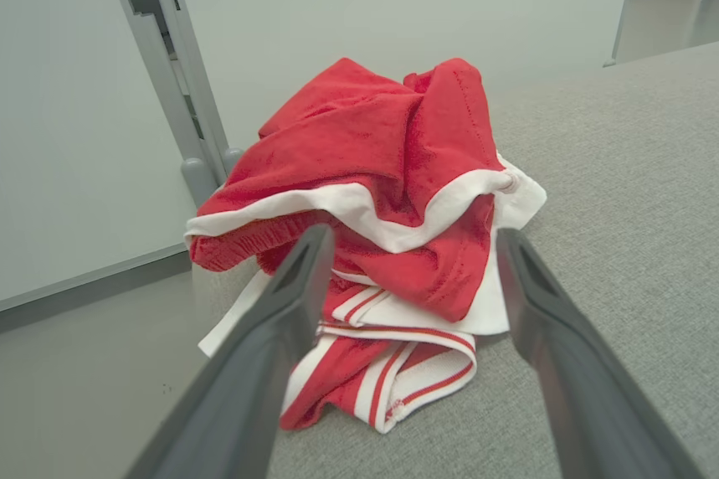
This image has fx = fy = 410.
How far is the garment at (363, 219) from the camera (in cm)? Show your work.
Actual span: about 18.4 cm
Edge pixels: (295, 95), (457, 389)
Apparent span = sqrt((457 - 295)^2 + (389 - 95)^2) = 336 px
Distance from the camera = focal length * actual span / apparent span = 410 * 18.4 / 336 = 22.5 cm
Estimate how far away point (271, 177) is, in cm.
21.5
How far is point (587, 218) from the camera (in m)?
0.30
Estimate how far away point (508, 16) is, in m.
0.84
